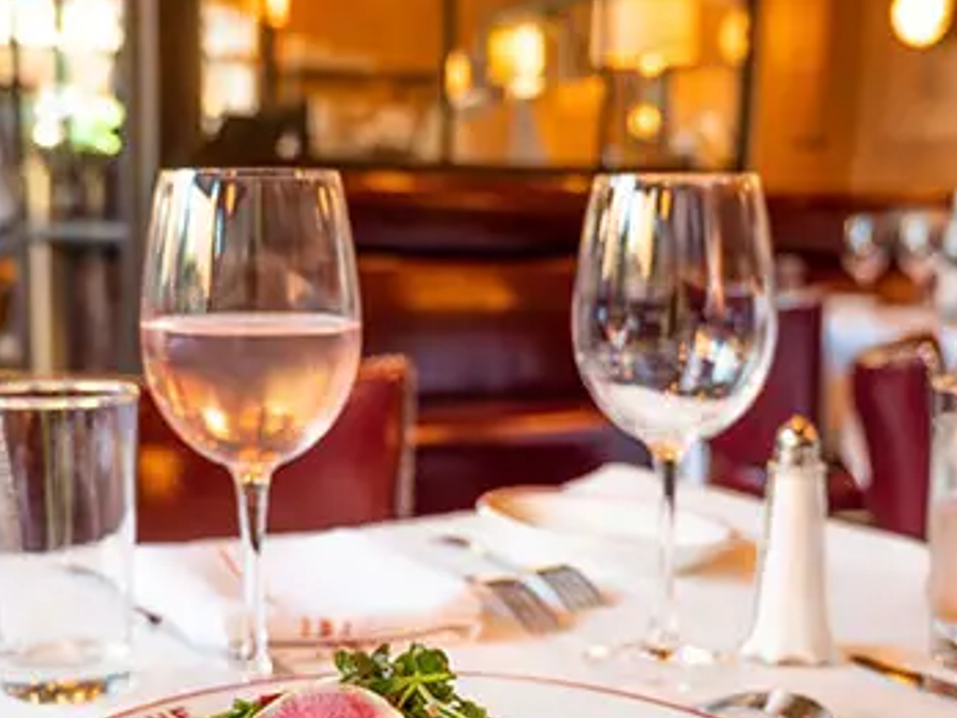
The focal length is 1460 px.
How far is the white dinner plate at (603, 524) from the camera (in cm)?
95.5
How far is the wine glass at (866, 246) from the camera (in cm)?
472.9
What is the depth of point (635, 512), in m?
0.985
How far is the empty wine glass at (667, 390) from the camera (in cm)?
71.8
